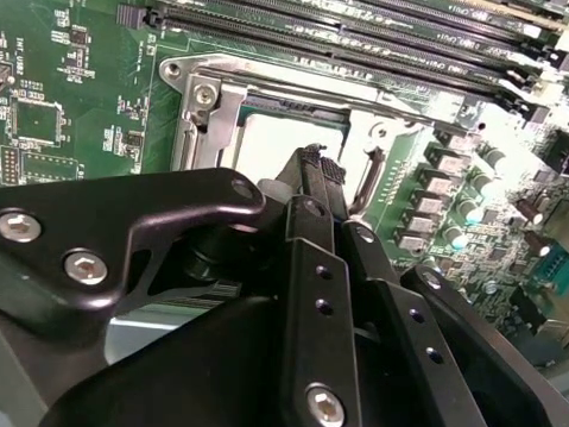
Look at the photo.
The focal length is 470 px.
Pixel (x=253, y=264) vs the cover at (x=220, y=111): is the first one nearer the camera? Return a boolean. true
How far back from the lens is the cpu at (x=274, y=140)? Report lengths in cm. about 17.8 centimetres
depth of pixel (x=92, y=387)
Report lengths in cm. about 6.4 centimetres
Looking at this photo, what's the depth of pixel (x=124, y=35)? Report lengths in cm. about 15.6 centimetres
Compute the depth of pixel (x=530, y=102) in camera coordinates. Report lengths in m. about 0.175 metres
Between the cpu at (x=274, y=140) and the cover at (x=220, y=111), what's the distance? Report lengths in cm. about 2.4 centimetres
